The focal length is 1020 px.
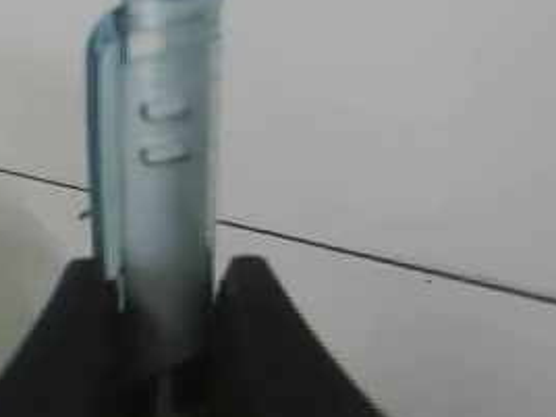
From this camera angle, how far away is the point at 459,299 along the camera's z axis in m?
0.328

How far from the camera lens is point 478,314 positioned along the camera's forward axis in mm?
325

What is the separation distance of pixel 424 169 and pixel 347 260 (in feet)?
0.134

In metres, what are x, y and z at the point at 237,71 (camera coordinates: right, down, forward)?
(-0.015, -0.052, 0.383)

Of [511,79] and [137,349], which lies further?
[511,79]

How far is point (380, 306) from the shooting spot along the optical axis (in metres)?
0.333

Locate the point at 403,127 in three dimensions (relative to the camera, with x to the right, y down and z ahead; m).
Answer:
(0.043, -0.028, 0.358)

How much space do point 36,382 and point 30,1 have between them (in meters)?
0.361

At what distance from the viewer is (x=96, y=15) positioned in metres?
0.412

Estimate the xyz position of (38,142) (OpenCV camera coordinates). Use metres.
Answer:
(-0.093, -0.025, 0.390)

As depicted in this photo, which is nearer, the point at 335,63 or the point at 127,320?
the point at 127,320

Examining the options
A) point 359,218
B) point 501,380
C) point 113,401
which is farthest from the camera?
point 359,218

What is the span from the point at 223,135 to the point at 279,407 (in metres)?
0.290

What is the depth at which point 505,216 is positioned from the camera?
0.337 metres

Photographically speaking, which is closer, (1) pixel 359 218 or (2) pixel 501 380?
(2) pixel 501 380

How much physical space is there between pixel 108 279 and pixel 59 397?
0.023 m

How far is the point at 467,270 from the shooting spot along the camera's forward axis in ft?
1.088

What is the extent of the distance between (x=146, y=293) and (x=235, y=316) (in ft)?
0.044

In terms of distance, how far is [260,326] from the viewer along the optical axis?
0.099 meters

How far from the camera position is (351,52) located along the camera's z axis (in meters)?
0.376

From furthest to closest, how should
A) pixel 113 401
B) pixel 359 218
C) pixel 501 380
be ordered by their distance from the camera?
pixel 359 218
pixel 501 380
pixel 113 401

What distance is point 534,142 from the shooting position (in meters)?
0.345

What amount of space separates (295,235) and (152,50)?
252 millimetres
